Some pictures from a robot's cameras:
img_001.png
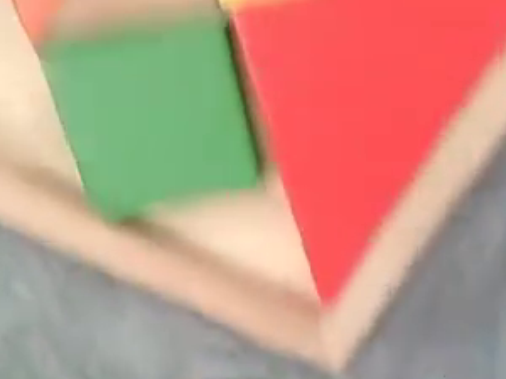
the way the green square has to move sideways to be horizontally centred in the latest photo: right.
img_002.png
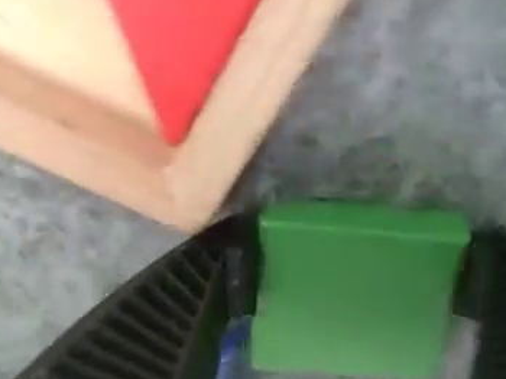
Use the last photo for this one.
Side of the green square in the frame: right.
